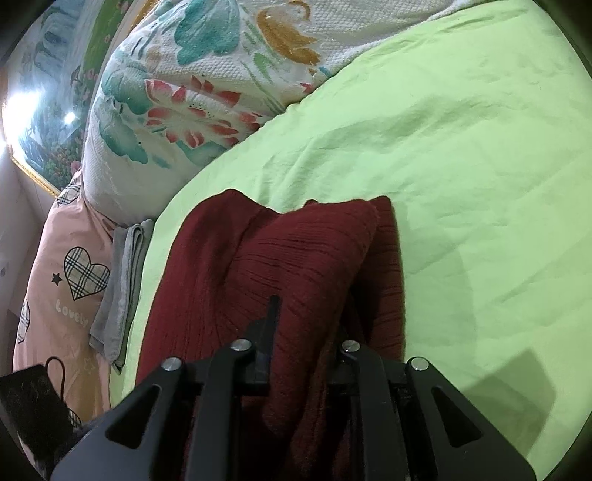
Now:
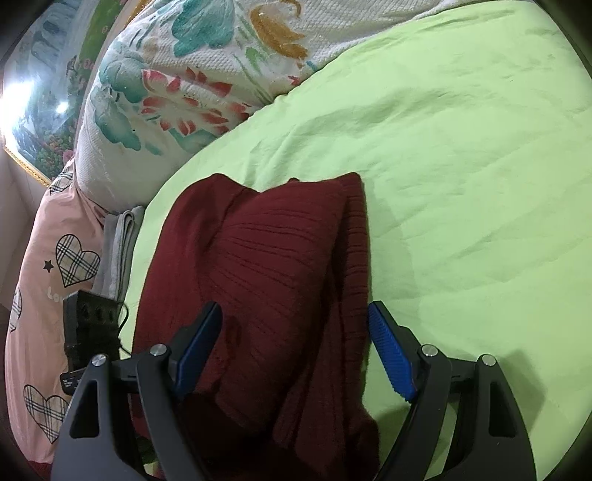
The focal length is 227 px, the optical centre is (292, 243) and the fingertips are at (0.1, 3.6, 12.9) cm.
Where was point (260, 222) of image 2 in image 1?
[281, 250]
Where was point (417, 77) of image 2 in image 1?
[445, 83]
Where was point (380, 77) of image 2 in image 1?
[403, 83]
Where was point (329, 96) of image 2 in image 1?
[347, 105]
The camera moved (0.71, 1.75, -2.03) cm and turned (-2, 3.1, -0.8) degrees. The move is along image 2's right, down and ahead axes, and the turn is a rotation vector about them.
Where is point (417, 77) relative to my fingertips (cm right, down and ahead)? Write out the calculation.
Same point in image 1: (445, 83)
Lens distortion: too large to triangulate
Estimated depth ≈ 14.3 cm
Right of the camera ≈ 11.5 cm
Down from the camera ≈ -15.2 cm
From the fingertips = (right, down, depth) − fingertips = (11.5, -15.2, 14.3) − (0.1, 3.6, 12.9) = (11.4, -18.8, 1.4) cm
If I closed now, would that point be between the fingertips? no
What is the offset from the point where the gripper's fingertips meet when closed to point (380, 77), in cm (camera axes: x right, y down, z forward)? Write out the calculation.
Same point in image 1: (403, 83)
Lens distortion: too large to triangulate
Estimated depth ≈ 17.4 cm
Right of the camera ≈ 8.9 cm
Down from the camera ≈ -17.0 cm
From the fingertips = (right, down, depth) − fingertips = (8.9, -17.0, 17.4) − (0.1, 3.6, 12.9) = (8.8, -20.6, 4.5) cm
If I closed now, would that point be between the fingertips? no
